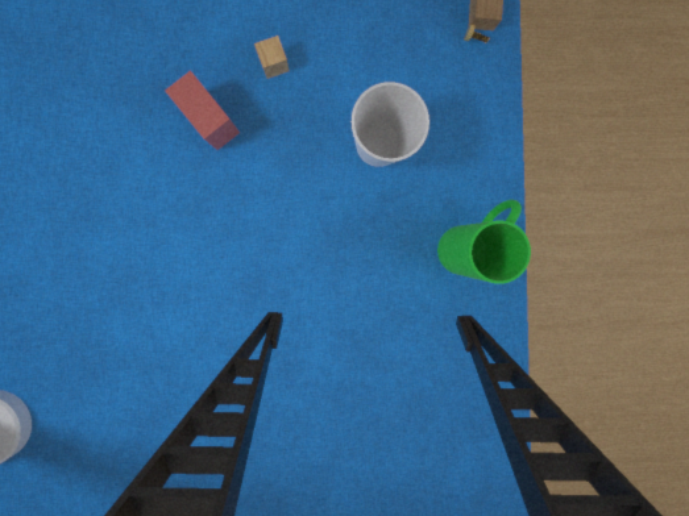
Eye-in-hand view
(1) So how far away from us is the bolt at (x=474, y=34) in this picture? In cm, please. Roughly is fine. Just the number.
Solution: 46
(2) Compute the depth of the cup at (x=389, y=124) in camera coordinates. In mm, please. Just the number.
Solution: 468
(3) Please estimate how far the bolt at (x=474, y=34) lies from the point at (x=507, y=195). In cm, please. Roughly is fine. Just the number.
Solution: 21
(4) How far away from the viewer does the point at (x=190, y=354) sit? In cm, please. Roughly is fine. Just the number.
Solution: 47
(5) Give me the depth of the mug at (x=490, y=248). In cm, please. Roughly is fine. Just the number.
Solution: 47
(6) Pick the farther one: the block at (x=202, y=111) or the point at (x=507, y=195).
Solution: point at (x=507, y=195)
